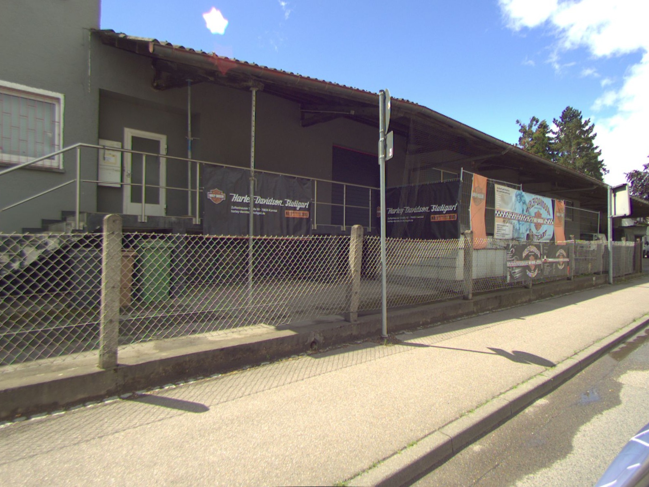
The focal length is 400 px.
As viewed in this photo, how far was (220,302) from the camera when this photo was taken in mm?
7015

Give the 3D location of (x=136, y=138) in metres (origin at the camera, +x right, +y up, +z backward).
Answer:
(-4.90, 2.63, -10.39)

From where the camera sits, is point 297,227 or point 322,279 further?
point 322,279

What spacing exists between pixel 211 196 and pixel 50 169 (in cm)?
294

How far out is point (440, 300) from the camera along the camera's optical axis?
801cm

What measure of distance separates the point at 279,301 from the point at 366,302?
63.5 inches

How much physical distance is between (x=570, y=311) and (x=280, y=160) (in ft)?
25.0

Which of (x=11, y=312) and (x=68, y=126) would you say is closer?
(x=11, y=312)

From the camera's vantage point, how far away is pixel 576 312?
7937 millimetres

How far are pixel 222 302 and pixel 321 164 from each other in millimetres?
6089

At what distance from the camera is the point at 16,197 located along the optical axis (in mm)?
7135

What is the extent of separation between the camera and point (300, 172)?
1151 centimetres

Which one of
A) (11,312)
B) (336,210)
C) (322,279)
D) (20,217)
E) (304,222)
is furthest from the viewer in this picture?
(336,210)

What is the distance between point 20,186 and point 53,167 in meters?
0.65

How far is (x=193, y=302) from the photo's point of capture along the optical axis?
7.06 m

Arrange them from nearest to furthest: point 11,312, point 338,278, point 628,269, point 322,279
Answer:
point 11,312 < point 322,279 < point 338,278 < point 628,269

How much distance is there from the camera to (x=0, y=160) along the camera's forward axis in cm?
705

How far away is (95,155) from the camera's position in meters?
7.93

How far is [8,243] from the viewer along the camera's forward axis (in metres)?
7.02

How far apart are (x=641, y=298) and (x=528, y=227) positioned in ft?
10.3

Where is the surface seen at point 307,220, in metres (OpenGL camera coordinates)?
(-0.49, 0.65, -11.62)

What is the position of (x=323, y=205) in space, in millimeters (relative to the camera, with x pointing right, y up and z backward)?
(-29, 1087, -12063)

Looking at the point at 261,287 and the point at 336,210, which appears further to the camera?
the point at 336,210
